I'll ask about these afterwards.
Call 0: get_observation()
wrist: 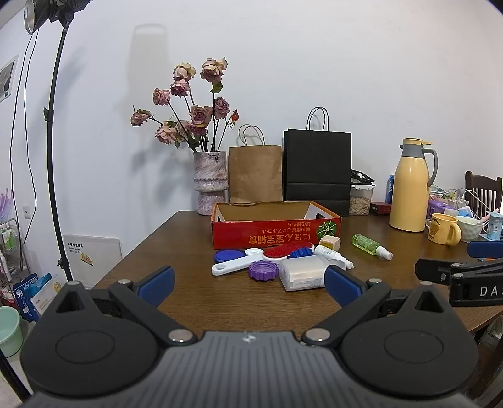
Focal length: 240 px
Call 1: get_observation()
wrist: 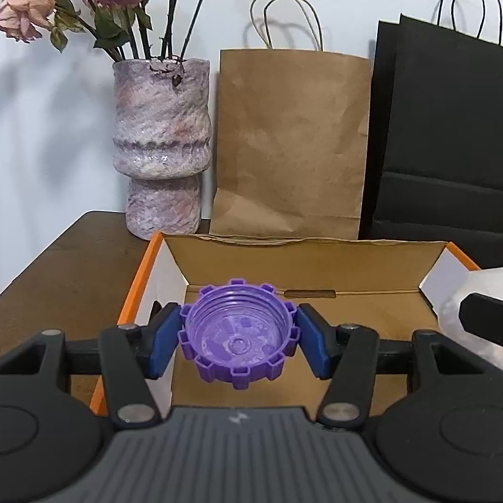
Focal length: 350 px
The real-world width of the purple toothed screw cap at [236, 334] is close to 4.8 cm.
